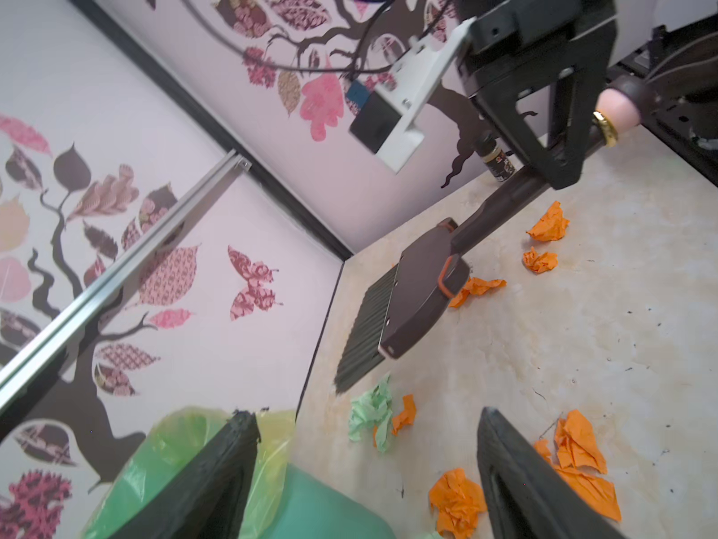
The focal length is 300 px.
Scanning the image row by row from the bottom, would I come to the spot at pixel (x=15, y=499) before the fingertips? Yes.
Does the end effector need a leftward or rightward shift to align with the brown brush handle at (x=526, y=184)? Right.
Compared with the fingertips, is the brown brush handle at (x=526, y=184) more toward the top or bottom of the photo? Top.
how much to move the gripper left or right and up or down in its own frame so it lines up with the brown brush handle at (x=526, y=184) 11.2 centimeters to the right; 3.8 centimeters up.
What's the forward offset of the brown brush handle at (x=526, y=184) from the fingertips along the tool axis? Approximately 13.7 centimeters.
